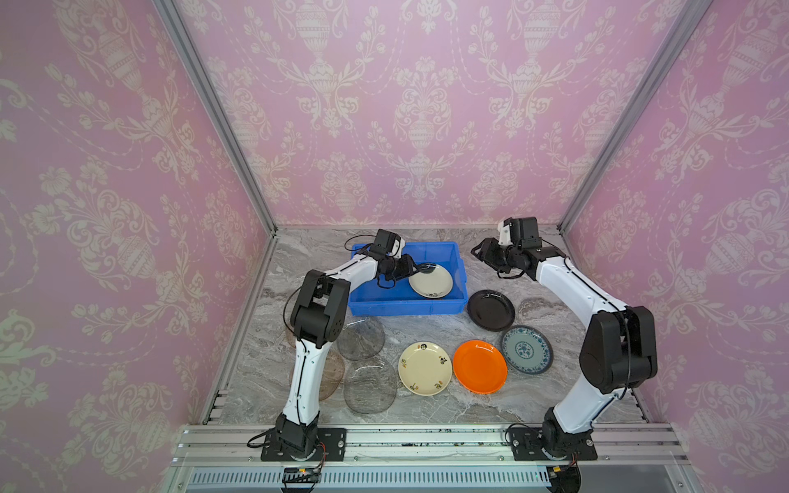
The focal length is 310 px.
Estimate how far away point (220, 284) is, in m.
0.947
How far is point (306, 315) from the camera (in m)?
0.602
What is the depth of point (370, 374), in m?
0.869
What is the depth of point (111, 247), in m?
0.592
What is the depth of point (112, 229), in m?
0.594
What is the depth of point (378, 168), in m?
1.064
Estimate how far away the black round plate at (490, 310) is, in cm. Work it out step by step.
Endpoints: (476, 324), (505, 295)
Real size ≈ 13.8 cm
Size in the image = √((505 − 476)² + (324 − 295)²) = 41 px
Distance = focal length × real size / size in the image = 310 × 13.8 / 41 = 104.3 cm
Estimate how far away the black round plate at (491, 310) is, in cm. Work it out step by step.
Endpoints: (474, 293), (508, 327)
Real size ≈ 14.7 cm
Size in the image = √((508 − 474)² + (327 − 293)²) = 48 px
Distance = focal length × real size / size in the image = 310 × 14.7 / 48 = 94.9 cm
